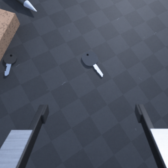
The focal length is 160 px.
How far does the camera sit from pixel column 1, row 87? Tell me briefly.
I'd say 26.1 cm.
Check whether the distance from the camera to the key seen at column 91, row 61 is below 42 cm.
yes
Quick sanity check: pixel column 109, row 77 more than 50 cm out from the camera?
no
